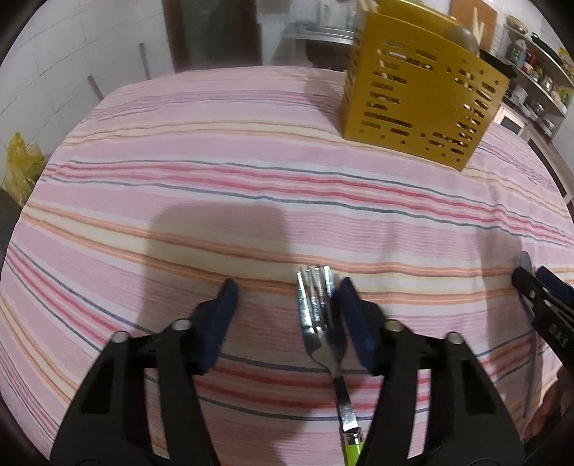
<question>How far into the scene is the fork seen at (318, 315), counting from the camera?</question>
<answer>Around 11.3cm.</answer>
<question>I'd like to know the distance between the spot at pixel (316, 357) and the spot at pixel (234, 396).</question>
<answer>approx 4.9cm</answer>
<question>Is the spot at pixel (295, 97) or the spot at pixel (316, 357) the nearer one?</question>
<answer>The spot at pixel (316, 357) is closest.</answer>
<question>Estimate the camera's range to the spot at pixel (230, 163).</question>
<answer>The depth is 17.3cm.</answer>
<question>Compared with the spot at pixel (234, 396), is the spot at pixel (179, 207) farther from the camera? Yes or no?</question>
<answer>yes</answer>
